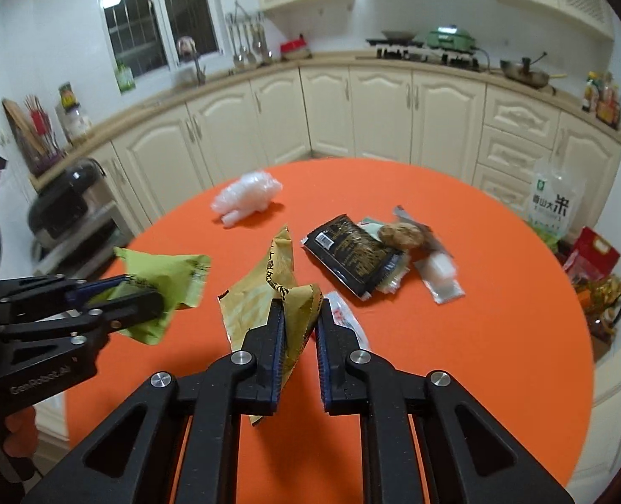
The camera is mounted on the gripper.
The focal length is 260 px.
depth gap the spot at pixel [410, 133] vs the spot at pixel [169, 390]	124.7 centimetres
Euclidean distance the spot at pixel [178, 96] to the spot at pixel [169, 390]	143.4 centimetres
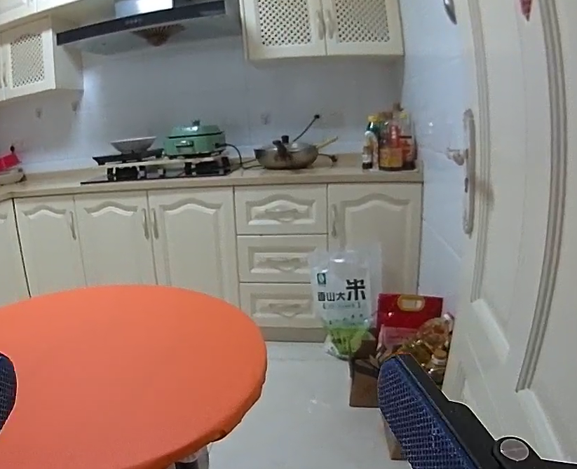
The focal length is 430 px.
Euclidean distance the spot at pixel [184, 263] to the spot at pixel [341, 369]	86.1 centimetres
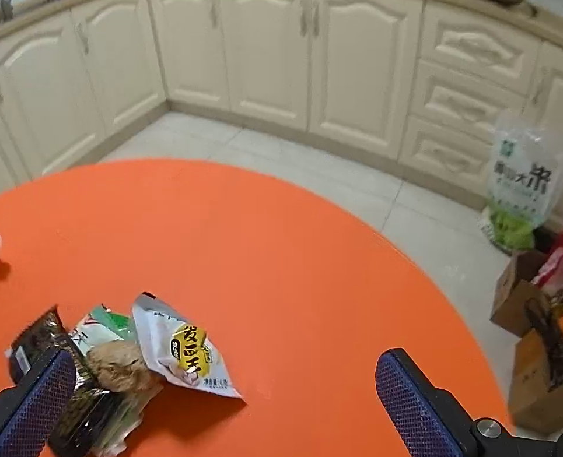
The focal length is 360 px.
Euclidean distance the spot at pixel [49, 38] to the spot at pixel [122, 20]	37.7 centimetres
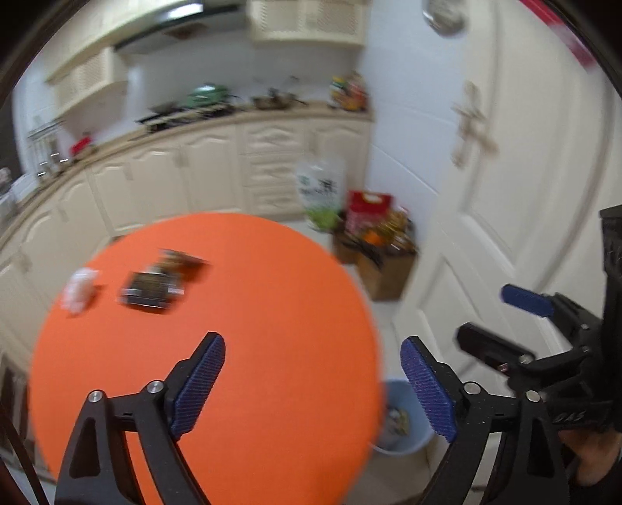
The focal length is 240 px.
Euclidean distance the spot at pixel [290, 371] to the spot at pixel [482, 151]	58.1 centimetres
